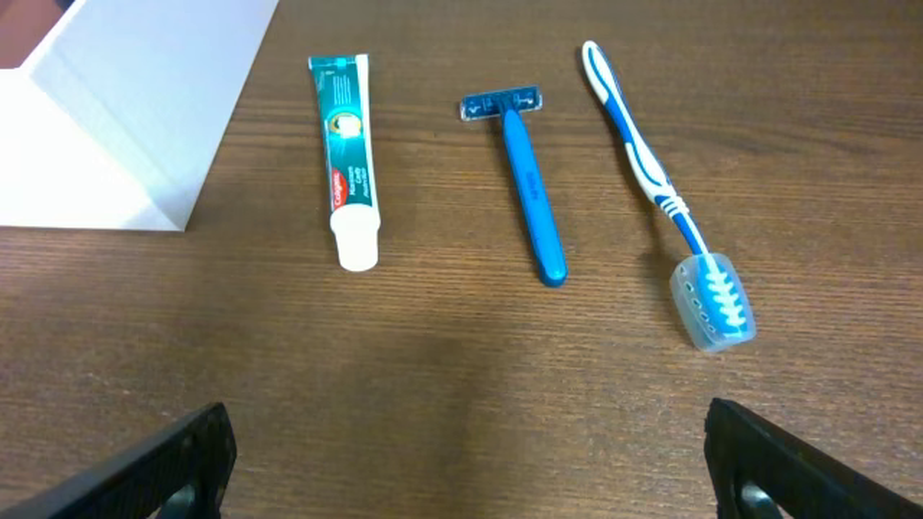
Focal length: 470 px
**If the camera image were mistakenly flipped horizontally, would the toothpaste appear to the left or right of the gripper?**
Right.

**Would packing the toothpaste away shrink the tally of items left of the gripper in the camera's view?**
Yes.

